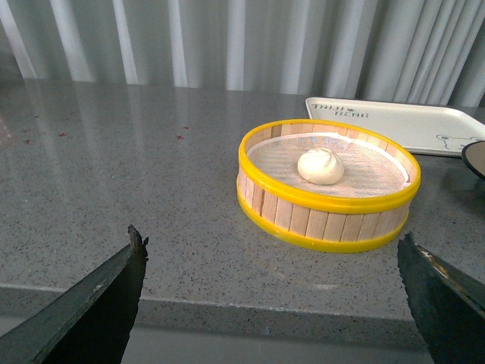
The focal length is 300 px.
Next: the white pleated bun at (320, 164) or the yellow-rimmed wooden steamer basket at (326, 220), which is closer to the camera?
the yellow-rimmed wooden steamer basket
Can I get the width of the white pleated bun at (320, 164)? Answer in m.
0.056 metres
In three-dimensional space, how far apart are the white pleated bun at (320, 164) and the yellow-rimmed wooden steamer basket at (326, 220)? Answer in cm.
9.2 centimetres
